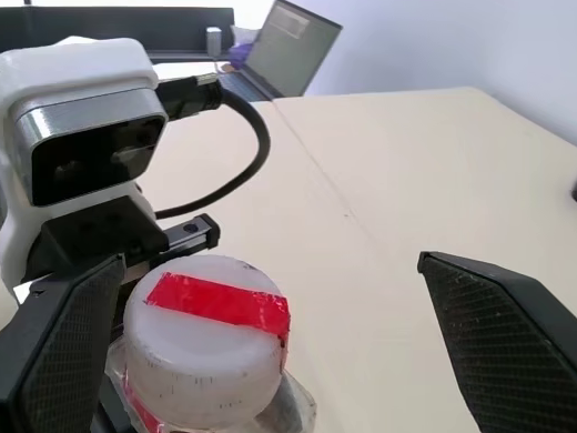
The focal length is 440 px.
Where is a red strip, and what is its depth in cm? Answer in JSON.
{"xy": [188, 294], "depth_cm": 10.2}
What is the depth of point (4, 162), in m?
0.131
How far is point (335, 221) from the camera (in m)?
0.479
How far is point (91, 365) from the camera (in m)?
0.079
